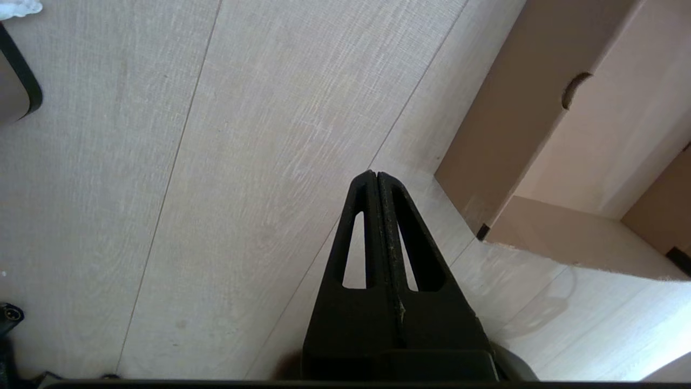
Q: Taking 18 cm as the threshold, is the surface at (x=56, y=125) beyond it from the camera?
a) No
b) Yes
A: b
Q: Estimate the camera's range to the surface at (x=676, y=269).
a) 258.8 cm
b) 138.3 cm
c) 73.9 cm
d) 39.5 cm
A: d
Q: does the surface at (x=653, y=342) sit closer to the lens than the surface at (x=251, y=363) does
a) No
b) Yes
A: a
Q: From where the camera sits, does the surface at (x=687, y=118) lie nearer than the surface at (x=20, y=181)?
a) Yes
b) No
A: b
Q: What is the distance between the camera and the surface at (x=623, y=369)?
a) 75.6 cm
b) 155.8 cm
A: a
